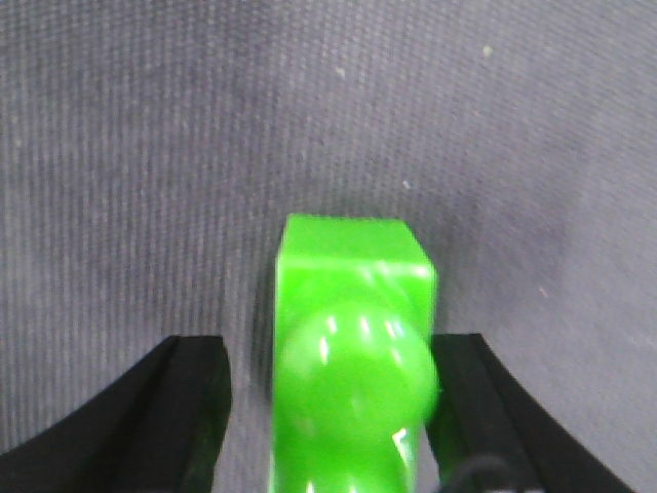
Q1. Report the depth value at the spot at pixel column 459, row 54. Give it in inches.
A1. About 4.7 in.

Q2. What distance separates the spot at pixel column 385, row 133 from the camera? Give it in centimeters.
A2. About 12.3 cm.

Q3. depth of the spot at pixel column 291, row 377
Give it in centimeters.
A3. About 9.2 cm.

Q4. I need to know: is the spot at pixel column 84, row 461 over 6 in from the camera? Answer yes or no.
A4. No.

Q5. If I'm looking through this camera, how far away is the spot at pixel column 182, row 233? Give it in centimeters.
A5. About 12.6 cm.

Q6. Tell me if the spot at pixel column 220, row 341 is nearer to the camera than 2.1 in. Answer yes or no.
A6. No.

